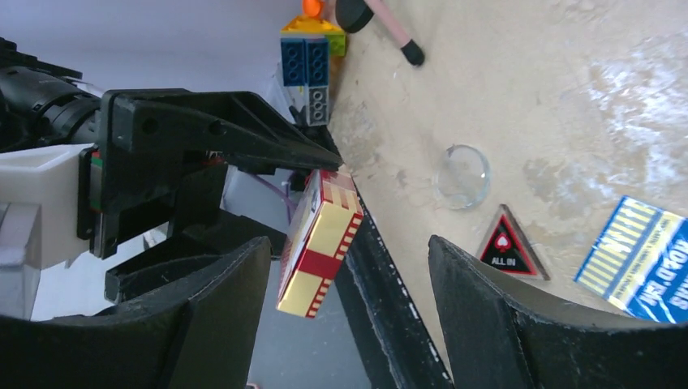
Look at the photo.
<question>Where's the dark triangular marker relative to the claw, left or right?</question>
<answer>right</answer>
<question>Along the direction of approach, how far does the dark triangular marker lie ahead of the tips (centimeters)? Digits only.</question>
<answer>8.5</answer>
